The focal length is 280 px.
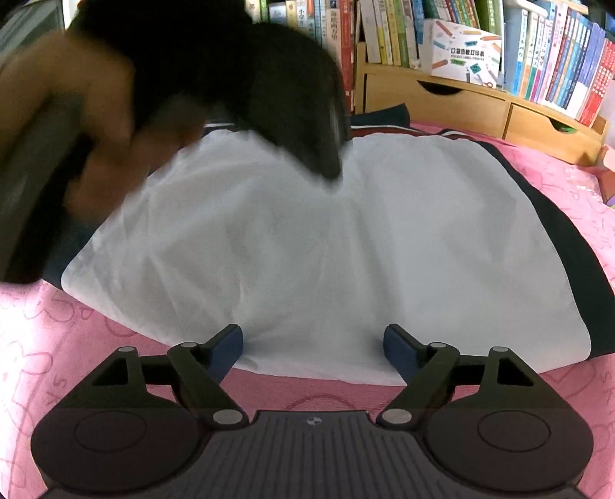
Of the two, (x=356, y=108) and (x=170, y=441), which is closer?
(x=170, y=441)

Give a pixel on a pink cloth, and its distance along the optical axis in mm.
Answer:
(76, 337), 162 mm

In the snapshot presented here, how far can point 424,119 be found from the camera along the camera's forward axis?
0.355m

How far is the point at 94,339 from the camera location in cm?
16.1

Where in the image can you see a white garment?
(326,245)

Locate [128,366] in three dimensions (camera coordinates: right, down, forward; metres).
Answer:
(-0.052, 0.030, 0.068)

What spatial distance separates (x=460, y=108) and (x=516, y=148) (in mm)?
110

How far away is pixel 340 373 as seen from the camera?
0.465 feet

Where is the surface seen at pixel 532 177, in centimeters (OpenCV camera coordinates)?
(28.9, -11.1, 28.9)

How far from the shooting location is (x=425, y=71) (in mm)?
318

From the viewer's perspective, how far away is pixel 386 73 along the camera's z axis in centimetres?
32.3

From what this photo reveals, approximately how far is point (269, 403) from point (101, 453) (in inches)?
4.34

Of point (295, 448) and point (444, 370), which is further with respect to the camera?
point (444, 370)

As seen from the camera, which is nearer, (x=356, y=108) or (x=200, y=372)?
(x=200, y=372)

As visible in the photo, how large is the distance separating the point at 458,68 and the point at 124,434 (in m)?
0.444

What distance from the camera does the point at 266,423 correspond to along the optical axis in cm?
5.2

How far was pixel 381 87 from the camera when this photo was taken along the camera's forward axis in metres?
0.337

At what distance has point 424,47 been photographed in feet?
0.995

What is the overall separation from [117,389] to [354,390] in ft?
0.377
